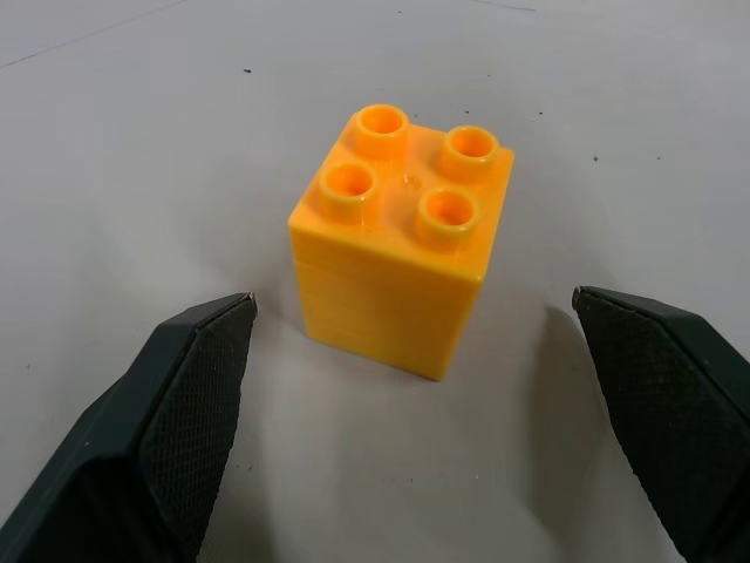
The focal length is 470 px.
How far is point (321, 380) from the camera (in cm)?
9.6
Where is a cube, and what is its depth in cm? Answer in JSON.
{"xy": [399, 253], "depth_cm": 7.2}
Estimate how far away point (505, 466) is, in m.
0.086
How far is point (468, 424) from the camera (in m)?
0.091
